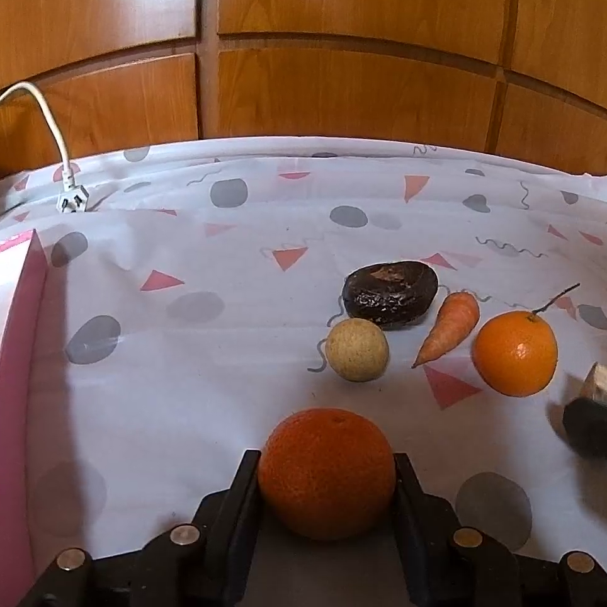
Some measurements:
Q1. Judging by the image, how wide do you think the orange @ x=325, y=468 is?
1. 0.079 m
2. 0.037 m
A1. 2. 0.037 m

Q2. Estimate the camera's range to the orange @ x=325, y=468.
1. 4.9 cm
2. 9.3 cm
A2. 2. 9.3 cm

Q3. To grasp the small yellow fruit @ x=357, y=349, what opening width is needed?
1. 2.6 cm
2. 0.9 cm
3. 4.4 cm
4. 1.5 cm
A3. 1. 2.6 cm

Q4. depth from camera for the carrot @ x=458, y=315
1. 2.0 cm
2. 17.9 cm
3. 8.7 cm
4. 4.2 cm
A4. 2. 17.9 cm

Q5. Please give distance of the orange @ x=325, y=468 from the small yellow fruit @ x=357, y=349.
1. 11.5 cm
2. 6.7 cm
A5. 2. 6.7 cm

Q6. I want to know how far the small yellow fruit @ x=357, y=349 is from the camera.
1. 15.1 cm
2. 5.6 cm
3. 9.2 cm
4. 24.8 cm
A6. 1. 15.1 cm

